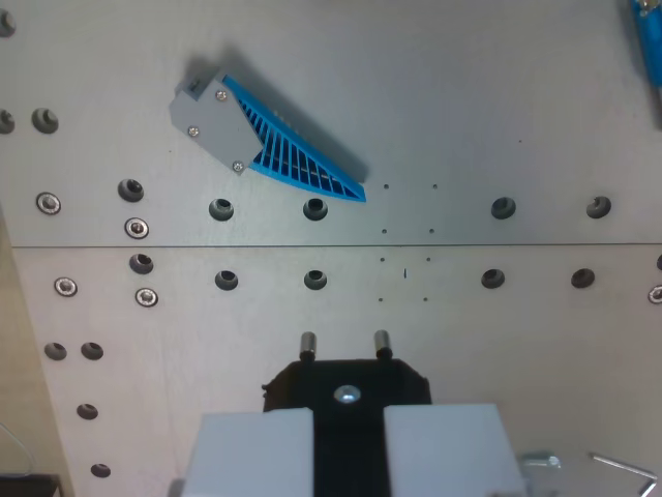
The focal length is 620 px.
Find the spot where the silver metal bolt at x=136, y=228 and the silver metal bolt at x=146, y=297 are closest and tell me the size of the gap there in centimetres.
4.5 cm

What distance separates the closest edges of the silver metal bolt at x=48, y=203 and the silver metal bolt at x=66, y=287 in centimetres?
5.6 cm

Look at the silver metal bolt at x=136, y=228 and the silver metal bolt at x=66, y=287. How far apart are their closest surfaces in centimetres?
6.4 cm

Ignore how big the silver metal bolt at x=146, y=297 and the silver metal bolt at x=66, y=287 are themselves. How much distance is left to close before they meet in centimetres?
4.5 cm

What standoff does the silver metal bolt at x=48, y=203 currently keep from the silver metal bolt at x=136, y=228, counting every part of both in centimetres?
4.6 cm

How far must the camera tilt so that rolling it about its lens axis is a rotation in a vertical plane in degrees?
63 deg

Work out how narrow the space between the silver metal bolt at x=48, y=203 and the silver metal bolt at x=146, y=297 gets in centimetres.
8.4 cm

